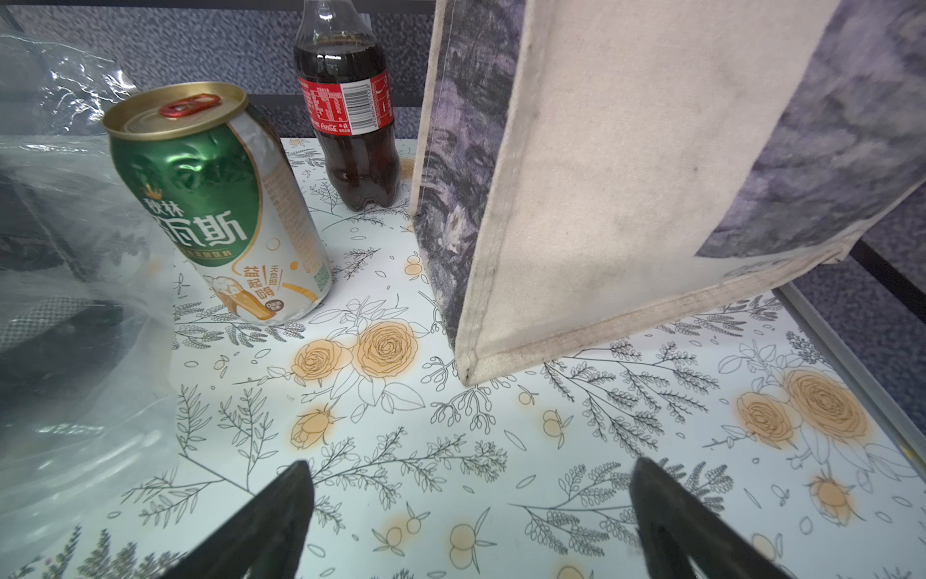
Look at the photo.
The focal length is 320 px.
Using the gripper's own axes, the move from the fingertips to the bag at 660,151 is 7 centimetres to the right, 8 centimetres up and 6 centimetres forward.
